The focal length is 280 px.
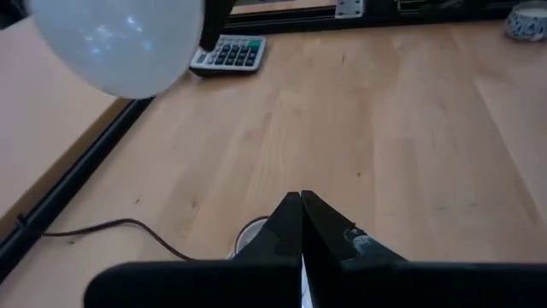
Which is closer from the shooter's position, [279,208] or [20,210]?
[279,208]

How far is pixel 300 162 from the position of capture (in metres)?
0.309

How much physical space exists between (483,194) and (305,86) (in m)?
0.256

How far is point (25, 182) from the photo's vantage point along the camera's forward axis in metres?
0.348

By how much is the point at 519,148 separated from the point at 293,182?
0.760 feet

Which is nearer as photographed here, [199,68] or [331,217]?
[331,217]

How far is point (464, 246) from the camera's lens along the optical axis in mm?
221

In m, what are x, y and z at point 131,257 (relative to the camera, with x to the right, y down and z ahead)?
(-0.136, 0.095, 0.259)

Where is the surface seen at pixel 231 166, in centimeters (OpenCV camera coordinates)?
(-5.1, 1.1, 32.1)

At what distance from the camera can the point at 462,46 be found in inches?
16.53

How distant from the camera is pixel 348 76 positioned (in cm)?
41.0

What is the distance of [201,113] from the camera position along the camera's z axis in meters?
0.401

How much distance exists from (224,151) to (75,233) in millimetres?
178

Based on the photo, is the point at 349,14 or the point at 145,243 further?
the point at 349,14

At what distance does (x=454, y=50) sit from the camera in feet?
1.371

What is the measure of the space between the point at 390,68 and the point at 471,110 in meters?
0.131

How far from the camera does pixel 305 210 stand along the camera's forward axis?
0.087 m
